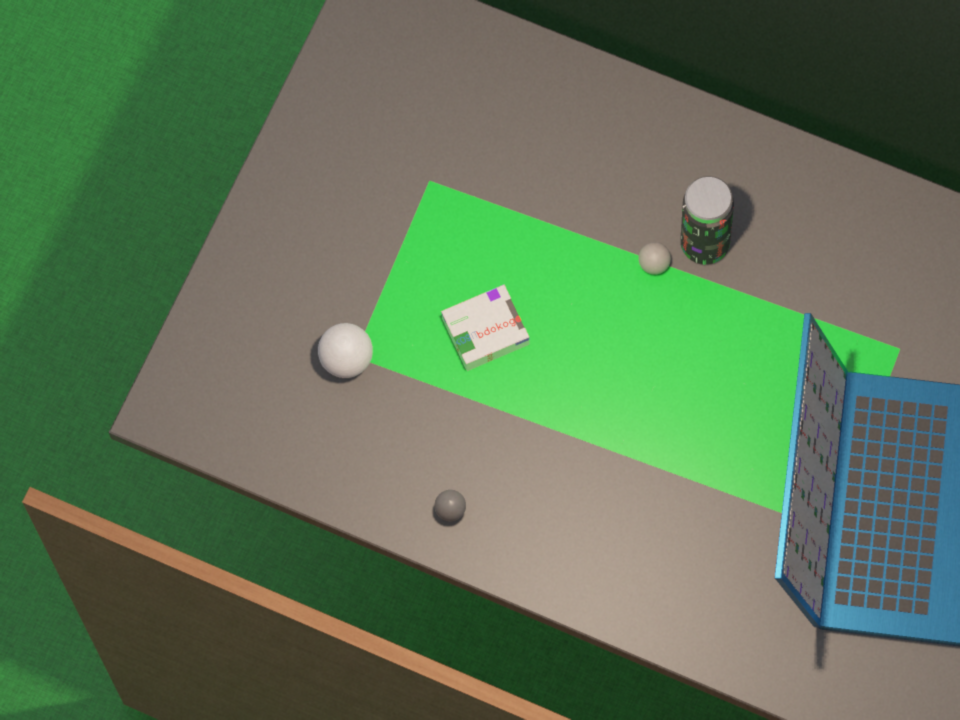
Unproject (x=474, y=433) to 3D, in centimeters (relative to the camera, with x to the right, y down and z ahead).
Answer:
(-0.7, 8.9, 451.8)

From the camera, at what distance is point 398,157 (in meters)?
4.639

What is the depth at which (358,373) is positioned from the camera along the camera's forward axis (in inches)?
177.73

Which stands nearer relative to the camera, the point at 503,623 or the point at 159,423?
the point at 159,423

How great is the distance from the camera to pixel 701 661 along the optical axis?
14.493 ft

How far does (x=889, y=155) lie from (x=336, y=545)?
0.977 metres

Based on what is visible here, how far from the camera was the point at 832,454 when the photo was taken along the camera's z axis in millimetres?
4452

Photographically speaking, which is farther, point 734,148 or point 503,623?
point 503,623

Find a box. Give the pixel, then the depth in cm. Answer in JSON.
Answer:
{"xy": [485, 327], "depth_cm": 453.1}

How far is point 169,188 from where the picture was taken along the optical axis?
551.5cm

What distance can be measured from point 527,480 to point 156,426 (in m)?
0.459

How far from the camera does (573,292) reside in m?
4.574

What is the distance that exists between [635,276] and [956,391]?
418 millimetres

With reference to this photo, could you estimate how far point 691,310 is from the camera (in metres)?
4.561

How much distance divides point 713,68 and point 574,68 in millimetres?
422

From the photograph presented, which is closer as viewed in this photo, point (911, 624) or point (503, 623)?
point (911, 624)

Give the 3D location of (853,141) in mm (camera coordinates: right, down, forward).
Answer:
(509, -298, 5064)

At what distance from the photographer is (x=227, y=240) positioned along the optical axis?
181.48 inches
